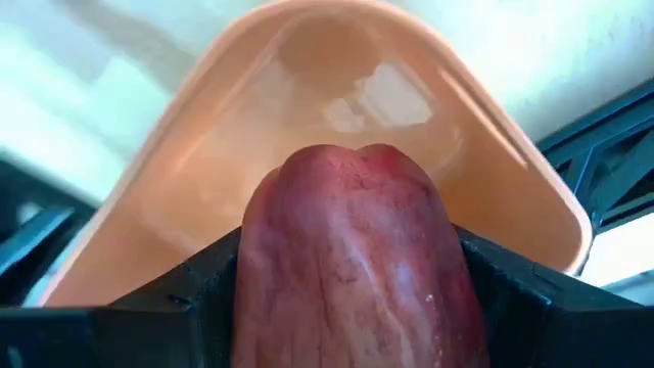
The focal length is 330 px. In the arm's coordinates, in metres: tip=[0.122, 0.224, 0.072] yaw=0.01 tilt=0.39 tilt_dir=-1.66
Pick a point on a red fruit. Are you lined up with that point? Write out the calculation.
Red fruit: pixel (358, 300)
Going straight down, the gripper lands at: (354, 116)
Gap right in the picture ≈ -0.003 m
Gap up in the picture ≈ 0.028 m (as if seen from straight overhead; perspective puts the point's pixel below the landing spot)
Picture right, in the arm's axes = (cos(yaw), sin(yaw)) = (cos(0.01), sin(0.01)) = (1.000, 0.010)
Picture up, in the arm's axes = (-sin(yaw), cos(yaw)) = (-0.010, 1.000)
Move = gap right × picture right + gap up × picture up = -0.003 × (1.000, 0.010) + 0.028 × (-0.010, 1.000) = (-0.003, 0.028) m
Target = tip + move = (0.122, 0.224) + (-0.003, 0.028) = (0.119, 0.252) m
Length of the move = √((-0.003)² + 0.028²) = 0.028 m
Lined up (within 0.02 m)? 0.028 ≥ 0.02, so no
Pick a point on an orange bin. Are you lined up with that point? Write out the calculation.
Orange bin: pixel (325, 72)
Going straight down, the gripper lands at: (354, 116)
Gap right in the picture ≈ -0.015 m
Gap up in the picture ≈ 0.021 m
Picture right, in the arm's axes = (cos(yaw), sin(yaw)) = (cos(0.01), sin(0.01)) = (1.000, 0.010)
Picture up, in the arm's axes = (-sin(yaw), cos(yaw)) = (-0.010, 1.000)
Move = gap right × picture right + gap up × picture up = -0.015 × (1.000, 0.010) + 0.021 × (-0.010, 1.000) = (-0.015, 0.021) m
Target = tip + move = (0.122, 0.224) + (-0.015, 0.021) = (0.107, 0.245) m
Length of the move = √((-0.015)² + 0.021²) = 0.026 m
Lined up (within 0.02 m)? 0.026 ≥ 0.02, so no
